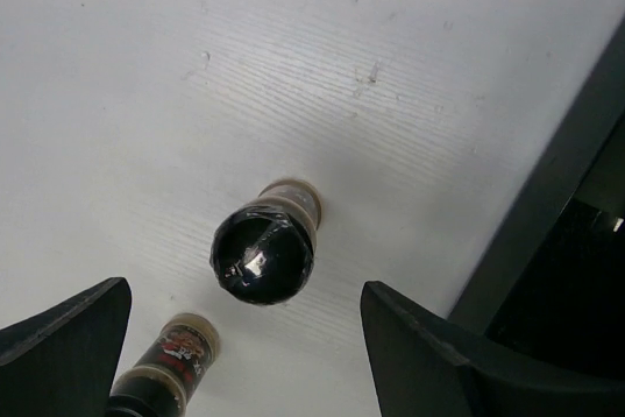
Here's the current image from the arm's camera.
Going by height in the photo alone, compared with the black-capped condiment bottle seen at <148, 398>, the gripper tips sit higher.
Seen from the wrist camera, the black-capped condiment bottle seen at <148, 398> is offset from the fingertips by 4.8 centimetres to the left.
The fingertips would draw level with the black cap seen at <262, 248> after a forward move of 2.6 centimetres.
